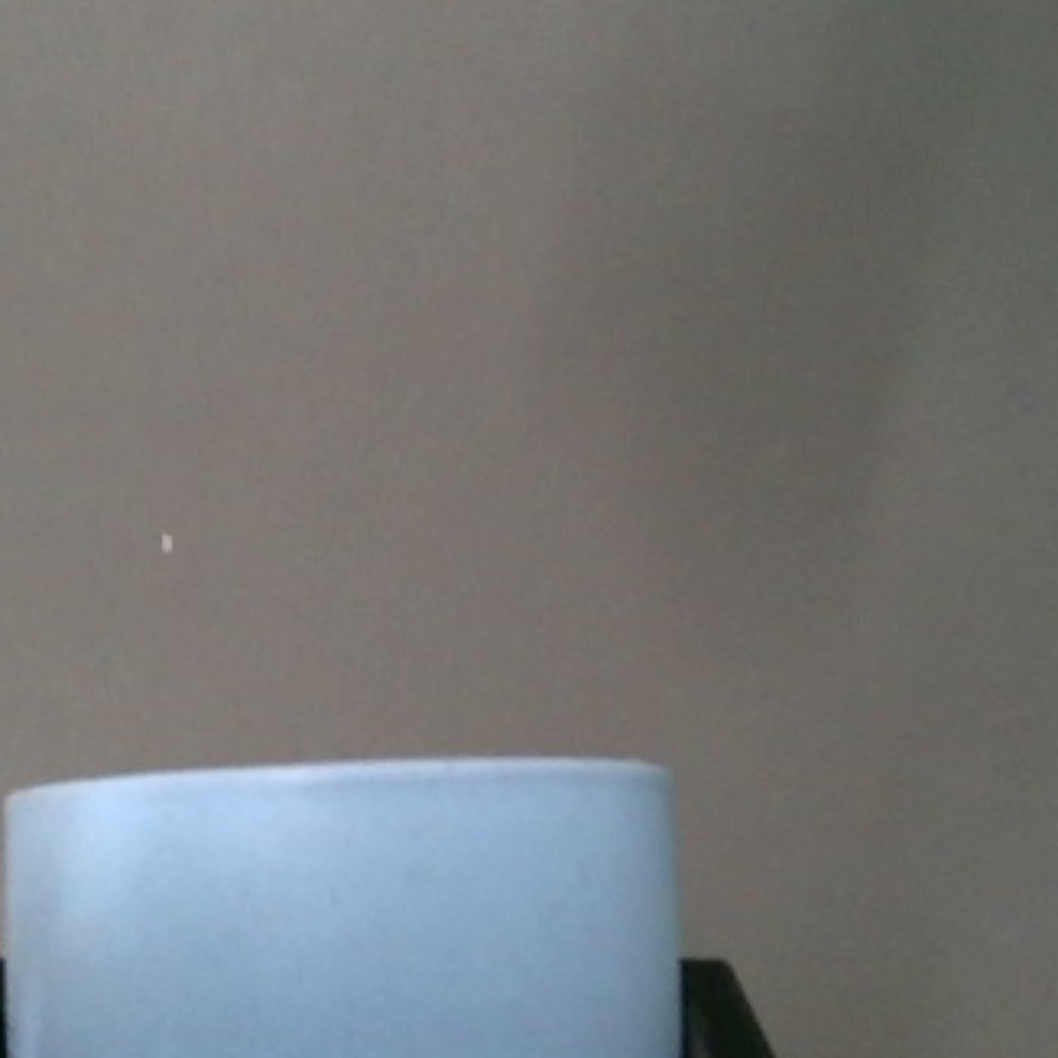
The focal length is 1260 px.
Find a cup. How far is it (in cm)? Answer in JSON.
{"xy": [345, 1014], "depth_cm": 11.2}
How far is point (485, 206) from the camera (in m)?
0.400
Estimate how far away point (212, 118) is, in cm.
39.4
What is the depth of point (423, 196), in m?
0.399
